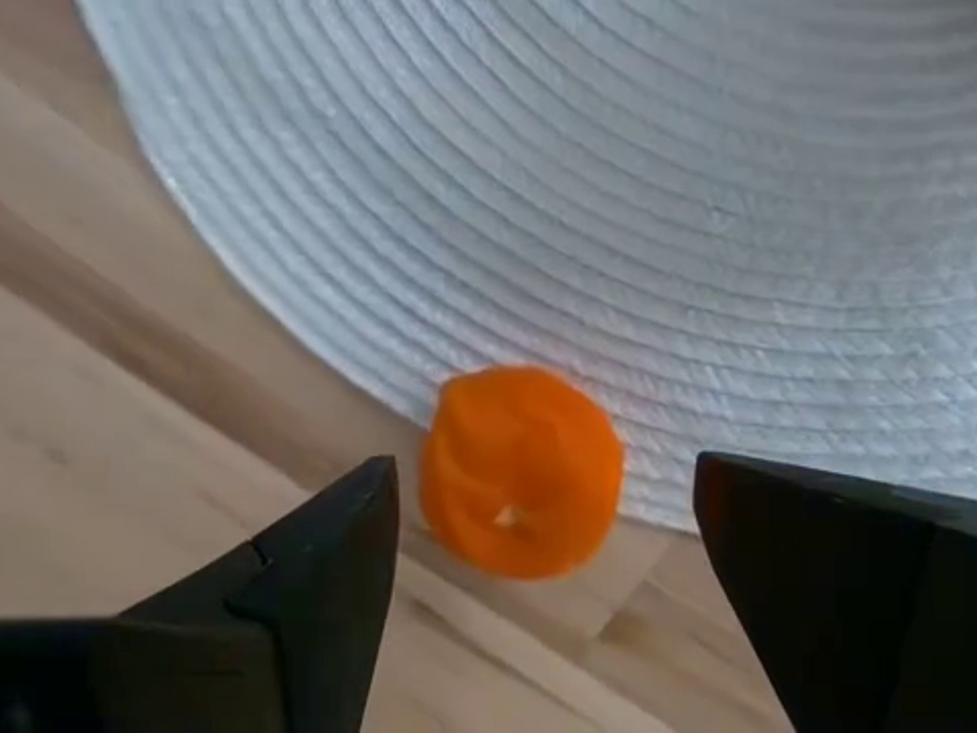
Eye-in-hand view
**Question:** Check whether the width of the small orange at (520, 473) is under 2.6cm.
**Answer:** nope

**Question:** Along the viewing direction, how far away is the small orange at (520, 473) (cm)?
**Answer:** 12.4cm

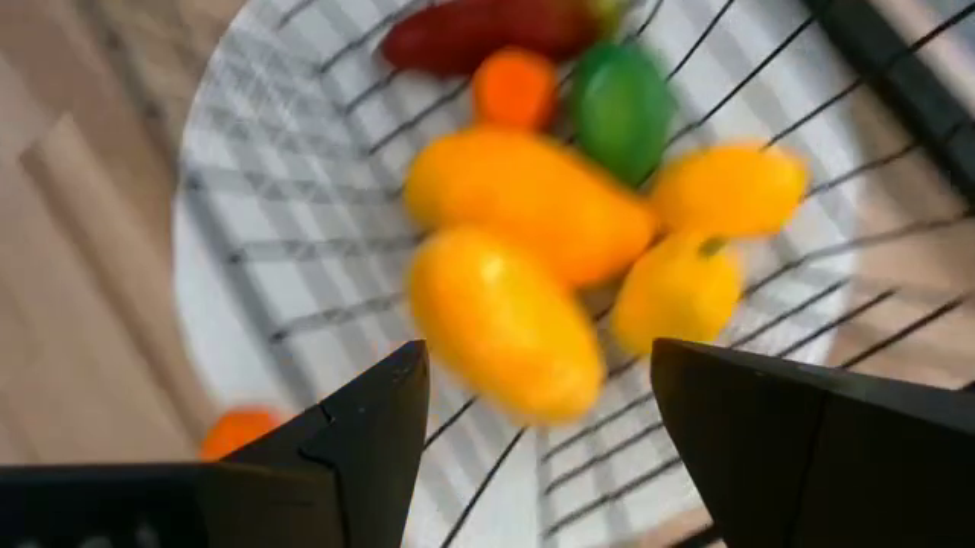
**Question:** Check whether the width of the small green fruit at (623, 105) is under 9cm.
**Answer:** yep

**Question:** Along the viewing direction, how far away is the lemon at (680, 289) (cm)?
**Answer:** 19.5cm

